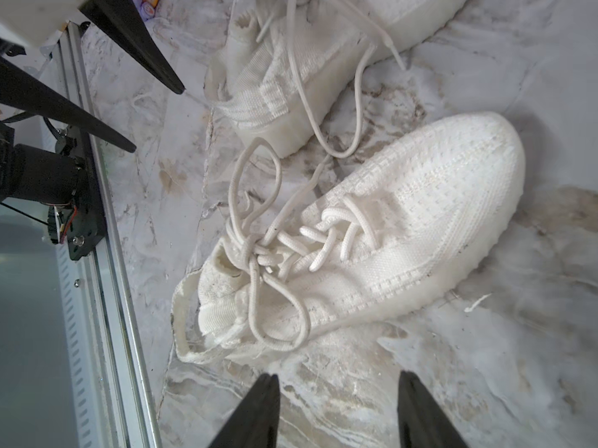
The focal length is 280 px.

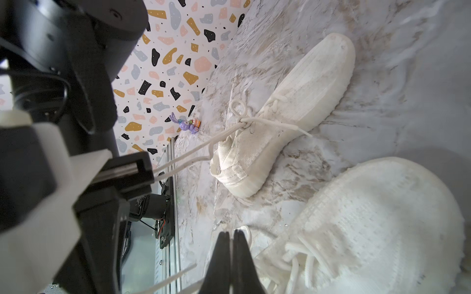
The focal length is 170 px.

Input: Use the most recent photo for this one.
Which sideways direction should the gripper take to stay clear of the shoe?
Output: left
